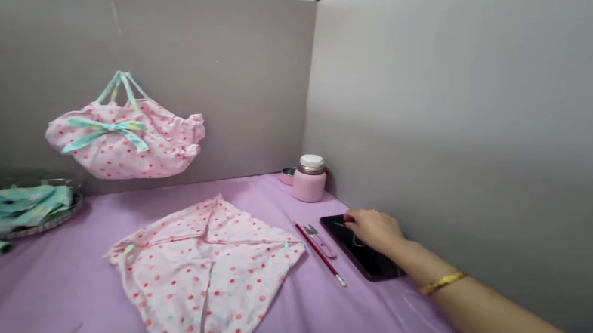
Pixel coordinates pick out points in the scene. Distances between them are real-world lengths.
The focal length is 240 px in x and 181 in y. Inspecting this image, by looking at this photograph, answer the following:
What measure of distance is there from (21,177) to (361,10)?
0.92 meters

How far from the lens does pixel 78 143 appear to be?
1.157ft

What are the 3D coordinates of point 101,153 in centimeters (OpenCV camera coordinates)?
(-36.6, -3.0, 37.8)

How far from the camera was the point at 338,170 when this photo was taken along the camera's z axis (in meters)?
0.65

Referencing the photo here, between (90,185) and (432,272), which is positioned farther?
(90,185)

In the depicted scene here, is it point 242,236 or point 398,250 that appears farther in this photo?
point 242,236

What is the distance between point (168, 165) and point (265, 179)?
32.8 cm

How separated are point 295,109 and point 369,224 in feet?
1.39

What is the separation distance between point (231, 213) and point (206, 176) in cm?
19.9

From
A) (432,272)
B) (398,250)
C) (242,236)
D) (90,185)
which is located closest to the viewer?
(432,272)

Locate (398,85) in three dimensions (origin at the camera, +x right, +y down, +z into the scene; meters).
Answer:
(0.212, -0.232, 0.533)

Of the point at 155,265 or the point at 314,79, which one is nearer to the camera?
the point at 155,265

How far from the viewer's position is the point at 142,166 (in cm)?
41.6

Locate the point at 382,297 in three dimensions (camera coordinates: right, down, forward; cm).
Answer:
(12.0, 25.5, 41.9)

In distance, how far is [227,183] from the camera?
2.246ft

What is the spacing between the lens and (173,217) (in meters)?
0.50

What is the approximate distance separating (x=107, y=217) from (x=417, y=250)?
60.7cm

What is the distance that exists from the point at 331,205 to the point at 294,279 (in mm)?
263

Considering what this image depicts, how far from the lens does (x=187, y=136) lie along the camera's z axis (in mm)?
491

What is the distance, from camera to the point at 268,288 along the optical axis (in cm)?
38.7

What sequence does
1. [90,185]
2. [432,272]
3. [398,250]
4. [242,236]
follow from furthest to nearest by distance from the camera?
[90,185] > [242,236] > [398,250] > [432,272]

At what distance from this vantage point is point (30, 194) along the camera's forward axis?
402mm

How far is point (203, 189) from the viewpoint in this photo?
2.109ft
